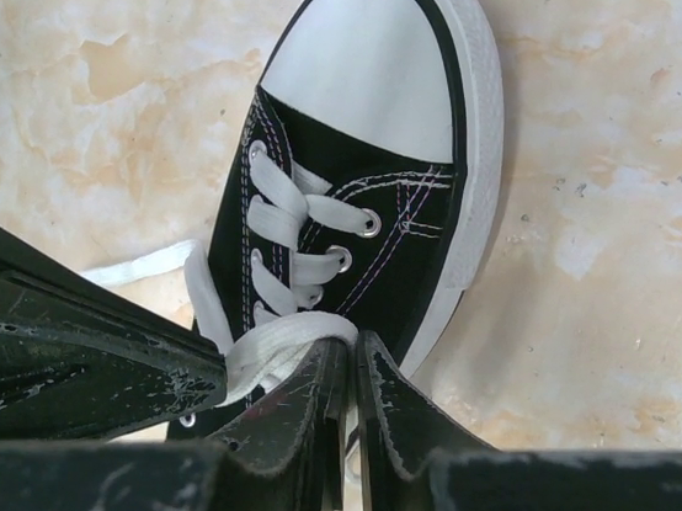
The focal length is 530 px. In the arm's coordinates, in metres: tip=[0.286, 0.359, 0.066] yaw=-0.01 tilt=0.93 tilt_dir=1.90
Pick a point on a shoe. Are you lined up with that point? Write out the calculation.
Shoe: at (353, 222)
Spot straight below the gripper: (407, 323)
Error right in the picture ≈ -0.004 m
Error up in the picture ≈ 0.035 m
Picture right, in the arm's axes = (cos(yaw), sin(yaw)) = (cos(-0.01), sin(-0.01)) = (1.000, -0.010)
Picture up, in the arm's axes = (-sin(yaw), cos(yaw)) = (0.010, 1.000)
Move = error right * picture right + error up * picture up = -0.004 * (1.000, -0.010) + 0.035 * (0.010, 1.000) = (-0.004, 0.035) m
New position = tip + move = (0.286, 0.359) + (-0.004, 0.035) = (0.282, 0.394) m
Length of the move = sqrt((-0.004)^2 + 0.035^2) = 0.035 m
Lined up (within 0.02 m)? 0.035 >= 0.02, so no
